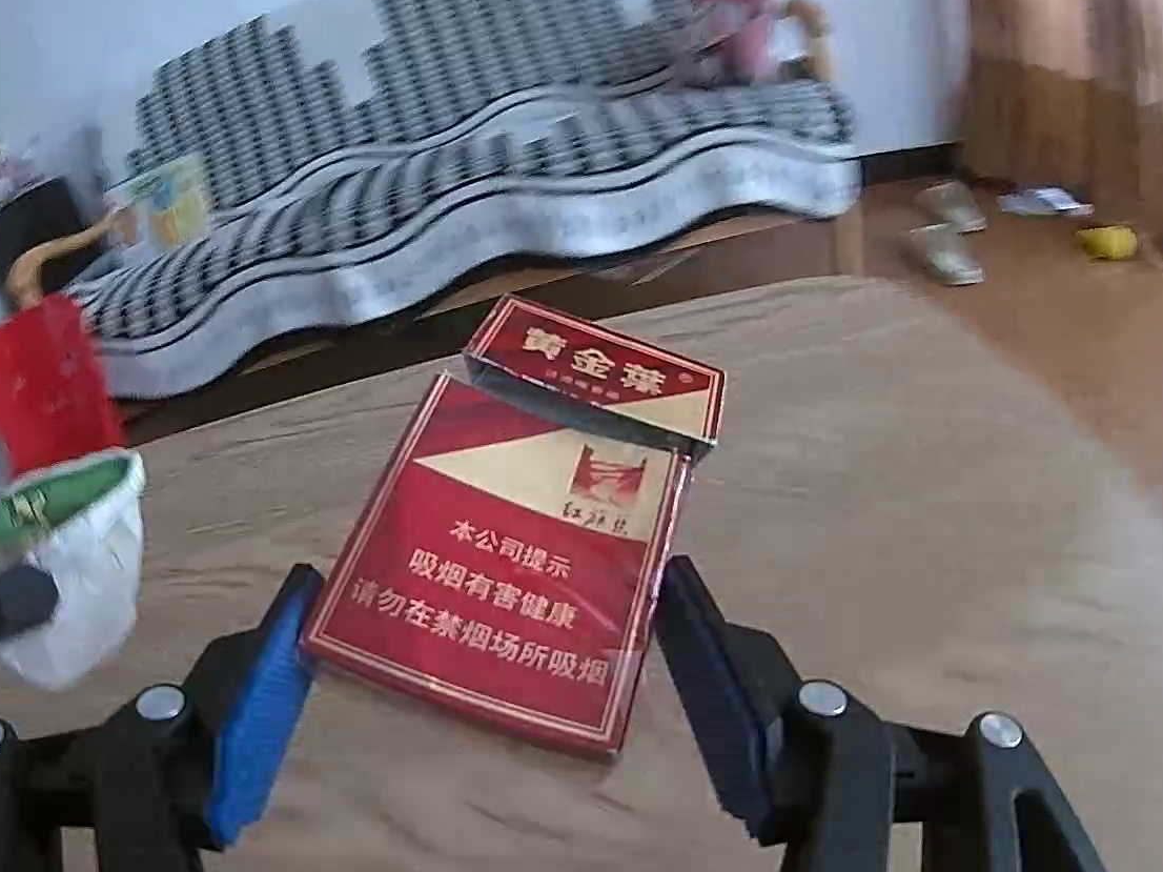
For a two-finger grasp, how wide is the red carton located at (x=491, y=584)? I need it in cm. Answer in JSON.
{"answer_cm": 5.5}

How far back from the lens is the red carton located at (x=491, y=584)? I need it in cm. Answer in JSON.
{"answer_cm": 10.8}

